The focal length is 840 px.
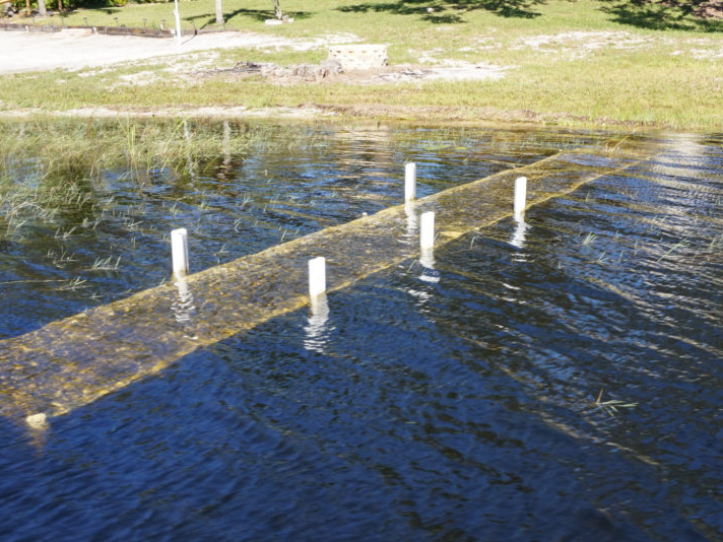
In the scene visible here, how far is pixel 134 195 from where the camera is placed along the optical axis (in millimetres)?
16087

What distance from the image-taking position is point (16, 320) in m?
9.49

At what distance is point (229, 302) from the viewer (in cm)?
995

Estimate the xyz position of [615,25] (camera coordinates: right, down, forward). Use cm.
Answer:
(1350, -1302, 4496)

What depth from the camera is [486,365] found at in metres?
8.37

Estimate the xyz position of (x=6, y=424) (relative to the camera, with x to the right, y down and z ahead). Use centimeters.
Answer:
(-302, 131, 707)

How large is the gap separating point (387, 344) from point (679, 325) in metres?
3.29

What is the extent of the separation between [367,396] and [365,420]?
459 mm

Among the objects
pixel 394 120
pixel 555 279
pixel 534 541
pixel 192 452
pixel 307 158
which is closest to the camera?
pixel 534 541

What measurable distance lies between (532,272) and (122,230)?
6531mm

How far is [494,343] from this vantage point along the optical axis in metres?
8.89

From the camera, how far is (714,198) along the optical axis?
1536cm

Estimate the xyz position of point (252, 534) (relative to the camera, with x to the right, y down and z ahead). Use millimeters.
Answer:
(-749, 1807, 5735)

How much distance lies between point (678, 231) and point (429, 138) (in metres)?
10.6

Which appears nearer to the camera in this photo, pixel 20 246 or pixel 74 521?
pixel 74 521

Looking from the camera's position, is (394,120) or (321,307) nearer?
(321,307)

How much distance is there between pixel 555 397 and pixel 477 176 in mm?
10576

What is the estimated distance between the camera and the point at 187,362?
8330 millimetres

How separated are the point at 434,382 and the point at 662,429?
206 cm

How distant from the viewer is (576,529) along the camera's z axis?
19.1ft

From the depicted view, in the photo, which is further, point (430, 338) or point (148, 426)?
point (430, 338)

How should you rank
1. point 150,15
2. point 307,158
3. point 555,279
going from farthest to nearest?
point 150,15 → point 307,158 → point 555,279

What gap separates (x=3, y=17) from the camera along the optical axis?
2298 inches
